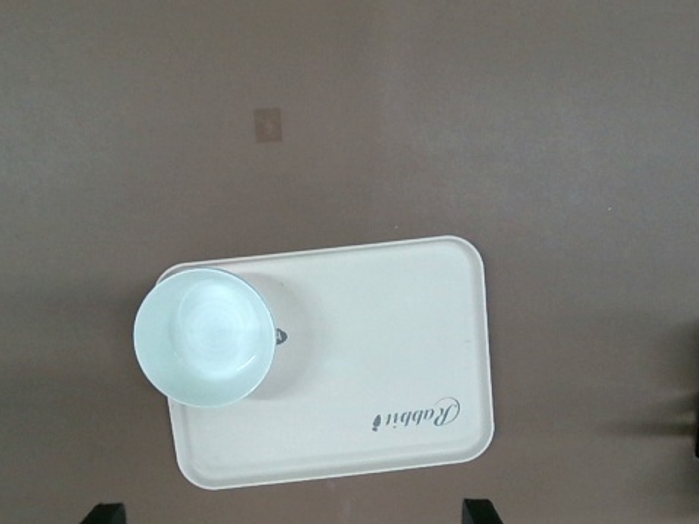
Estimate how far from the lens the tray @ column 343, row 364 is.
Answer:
53.2 centimetres
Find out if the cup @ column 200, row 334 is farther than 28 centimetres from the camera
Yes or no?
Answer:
Yes
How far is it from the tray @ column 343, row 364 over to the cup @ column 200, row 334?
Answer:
13.5 centimetres
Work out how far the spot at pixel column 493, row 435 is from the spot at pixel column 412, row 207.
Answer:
23.6 centimetres
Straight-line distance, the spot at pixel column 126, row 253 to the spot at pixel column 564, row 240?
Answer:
40.7 centimetres
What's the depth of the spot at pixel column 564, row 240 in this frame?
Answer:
53.6 centimetres
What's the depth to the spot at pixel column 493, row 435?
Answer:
54.7 centimetres
